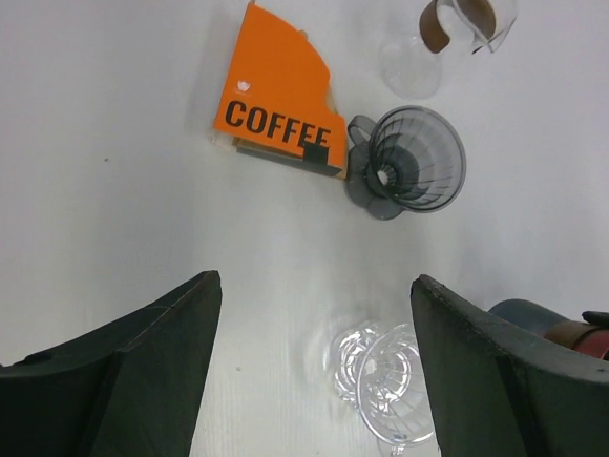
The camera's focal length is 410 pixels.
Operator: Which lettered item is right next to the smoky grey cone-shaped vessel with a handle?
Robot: The orange pack marked COFFEE
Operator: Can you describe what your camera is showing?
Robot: Your two dark gripper fingers are above a pale surface holding an orange pack marked COFFEE, a smoky grey cone-shaped dripper, clear vessels including one with a brown collar, and a partly hidden dark green and red object.
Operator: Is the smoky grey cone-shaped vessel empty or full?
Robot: It is empty.
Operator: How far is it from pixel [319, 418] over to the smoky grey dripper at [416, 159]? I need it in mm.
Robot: 291 mm
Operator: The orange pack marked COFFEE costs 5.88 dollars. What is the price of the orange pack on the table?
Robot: 5.88 dollars
